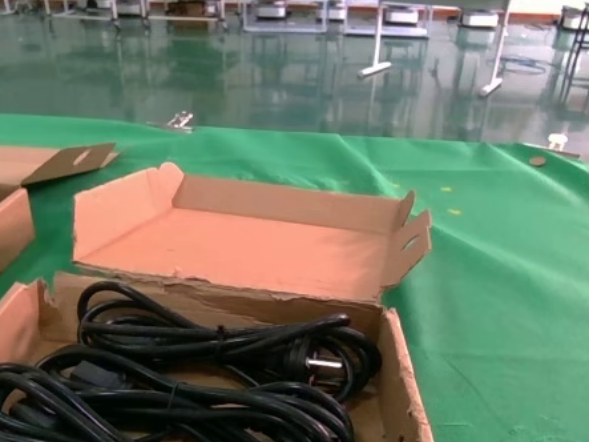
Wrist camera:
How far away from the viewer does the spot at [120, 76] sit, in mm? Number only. 3532
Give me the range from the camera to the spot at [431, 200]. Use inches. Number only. 22.3
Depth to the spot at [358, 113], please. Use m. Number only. 2.970
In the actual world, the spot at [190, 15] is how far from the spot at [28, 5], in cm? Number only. 164.4
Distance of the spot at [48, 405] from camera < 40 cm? Yes.
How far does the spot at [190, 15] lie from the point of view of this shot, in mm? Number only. 4866
